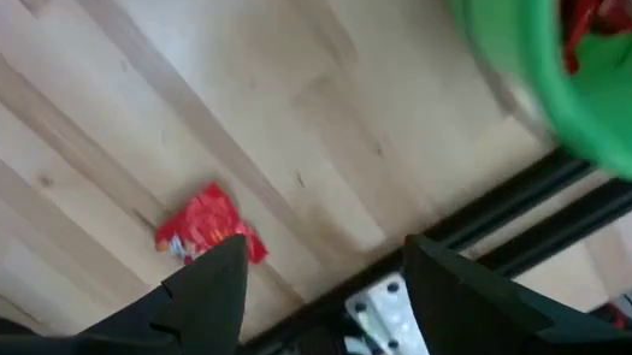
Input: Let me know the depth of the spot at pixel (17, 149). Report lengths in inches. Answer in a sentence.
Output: Relative to the camera, the spot at pixel (17, 149) sits at a depth of 10.0 in.
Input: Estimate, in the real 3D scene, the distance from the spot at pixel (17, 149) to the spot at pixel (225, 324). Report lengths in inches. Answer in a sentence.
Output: As the crow flies, the spot at pixel (17, 149) to the spot at pixel (225, 324) is 10.0 in.
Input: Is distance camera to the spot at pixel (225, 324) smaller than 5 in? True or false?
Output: true
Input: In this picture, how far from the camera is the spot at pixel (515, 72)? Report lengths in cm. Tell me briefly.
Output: The depth of the spot at pixel (515, 72) is 14.8 cm.
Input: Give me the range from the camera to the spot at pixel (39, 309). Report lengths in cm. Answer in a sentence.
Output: The spot at pixel (39, 309) is at a depth of 30.5 cm.
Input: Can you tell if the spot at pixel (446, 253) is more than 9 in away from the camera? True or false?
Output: false
